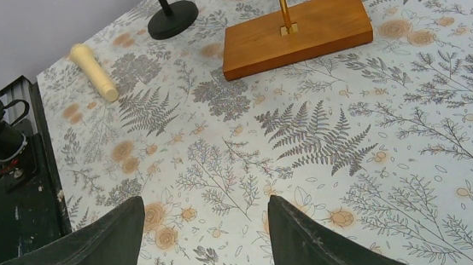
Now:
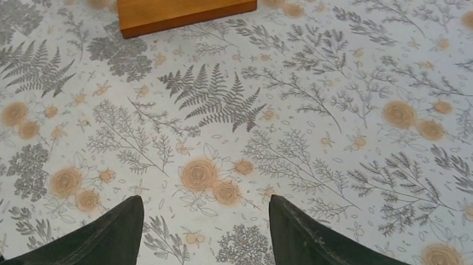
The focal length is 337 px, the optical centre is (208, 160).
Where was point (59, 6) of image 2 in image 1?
[176, 58]
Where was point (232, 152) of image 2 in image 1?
[329, 198]
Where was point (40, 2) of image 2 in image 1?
[162, 56]
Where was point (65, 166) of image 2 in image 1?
[153, 201]
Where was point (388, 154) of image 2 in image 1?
out of view
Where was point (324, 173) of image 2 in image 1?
[460, 236]
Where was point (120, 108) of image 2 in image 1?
[213, 147]
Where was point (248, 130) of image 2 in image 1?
[352, 174]
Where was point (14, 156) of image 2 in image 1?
[114, 188]
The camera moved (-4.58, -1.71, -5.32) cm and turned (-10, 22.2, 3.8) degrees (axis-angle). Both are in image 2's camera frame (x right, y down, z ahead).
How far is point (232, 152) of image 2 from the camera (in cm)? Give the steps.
Same point in image 1: (329, 198)
Lens distortion: small
Corrected for the turn = (329, 198) rotated by (10, -22.2, -3.8) degrees = (193, 134)
Shift in x = 193 - 232 = -39 px
Pixels from centre = 193 - 208 = -15 px
Depth = (focal length * move right - pixels from centre * move ahead) / shift = (337 * (-4.58) - (-15) * (-5.32)) / (-39) = (-1543.46 - 79.8) / (-39) = -1623.26 / (-39) = 41.6 cm
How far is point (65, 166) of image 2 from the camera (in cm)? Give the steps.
Same point in image 1: (153, 201)
Lens distortion: small
Corrected for the turn = (153, 201) rotated by (10, -22.2, -3.8) degrees = (4, 152)
Shift in x = 4 - 65 = -61 px
Pixels from centre = 4 - 208 = -204 px
Depth = (focal length * move right - pixels from centre * move ahead) / shift = (337 * (-4.58) - (-204) * (-5.32)) / (-61) = (-1543.46 - 1085.28) / (-61) = -2628.74 / (-61) = 43.1 cm
